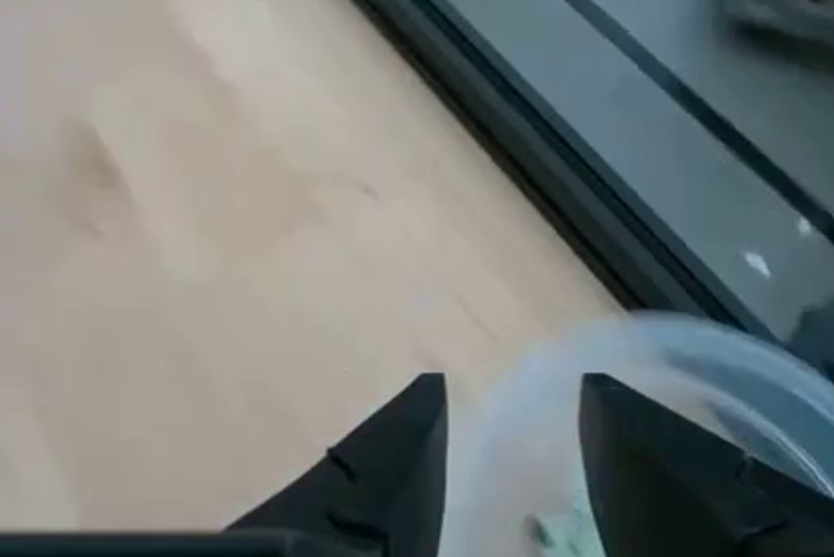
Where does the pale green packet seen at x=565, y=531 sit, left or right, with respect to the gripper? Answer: right
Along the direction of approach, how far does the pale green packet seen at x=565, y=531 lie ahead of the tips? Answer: Still 36 millimeters.
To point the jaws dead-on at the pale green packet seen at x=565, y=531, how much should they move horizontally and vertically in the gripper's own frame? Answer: It's 19 millimeters right and 59 millimeters down.
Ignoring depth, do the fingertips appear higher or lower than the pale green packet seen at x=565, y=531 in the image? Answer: In the image, the fingertips appear higher than the pale green packet seen at x=565, y=531.
